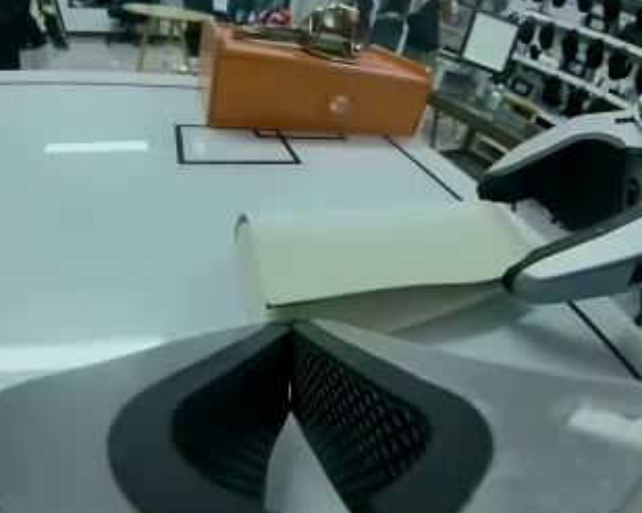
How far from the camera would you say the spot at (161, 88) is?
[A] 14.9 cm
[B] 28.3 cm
B
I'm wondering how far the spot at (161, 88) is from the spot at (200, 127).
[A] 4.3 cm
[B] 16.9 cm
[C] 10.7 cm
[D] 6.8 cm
C
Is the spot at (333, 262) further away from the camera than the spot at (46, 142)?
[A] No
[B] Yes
A
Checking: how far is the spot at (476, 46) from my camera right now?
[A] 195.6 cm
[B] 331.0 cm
A
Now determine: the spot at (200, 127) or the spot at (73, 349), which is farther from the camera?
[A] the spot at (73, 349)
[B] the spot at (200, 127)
B
